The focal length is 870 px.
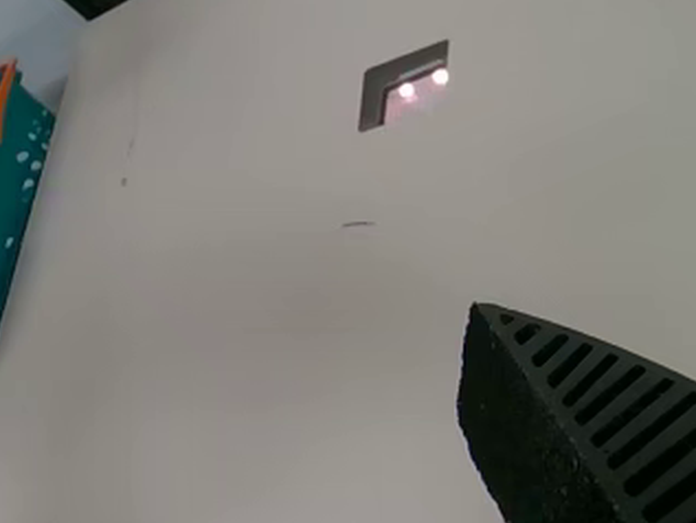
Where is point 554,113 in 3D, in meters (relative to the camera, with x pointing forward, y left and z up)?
(0.505, -0.112, 0.080)

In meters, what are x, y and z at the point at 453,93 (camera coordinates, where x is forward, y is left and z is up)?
(0.554, -0.062, 0.102)

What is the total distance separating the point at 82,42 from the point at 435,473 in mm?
623

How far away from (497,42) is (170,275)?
0.897ft

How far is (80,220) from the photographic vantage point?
28.98 inches

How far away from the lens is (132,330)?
0.631 metres

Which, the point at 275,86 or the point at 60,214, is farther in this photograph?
the point at 60,214

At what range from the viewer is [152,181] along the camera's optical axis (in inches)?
27.46

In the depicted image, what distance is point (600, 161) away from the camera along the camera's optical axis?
0.475 m

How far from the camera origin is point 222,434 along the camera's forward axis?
1.755 feet

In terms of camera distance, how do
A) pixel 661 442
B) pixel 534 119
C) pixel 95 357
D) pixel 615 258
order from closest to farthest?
pixel 661 442, pixel 615 258, pixel 534 119, pixel 95 357

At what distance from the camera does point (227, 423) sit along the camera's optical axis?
1.767 ft

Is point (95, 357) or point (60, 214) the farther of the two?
point (60, 214)

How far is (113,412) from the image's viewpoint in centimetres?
60.5

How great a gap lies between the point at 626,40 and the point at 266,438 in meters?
0.299

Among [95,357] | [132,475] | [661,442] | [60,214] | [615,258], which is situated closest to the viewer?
[661,442]

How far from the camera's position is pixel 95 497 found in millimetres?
575

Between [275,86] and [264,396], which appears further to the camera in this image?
[275,86]

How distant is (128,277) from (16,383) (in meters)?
0.141

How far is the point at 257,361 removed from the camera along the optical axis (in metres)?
0.547

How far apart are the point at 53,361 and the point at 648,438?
25.40 inches

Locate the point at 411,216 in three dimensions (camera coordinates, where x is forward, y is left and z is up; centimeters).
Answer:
(52.9, -3.6, 2.6)

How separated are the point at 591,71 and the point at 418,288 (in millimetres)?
150
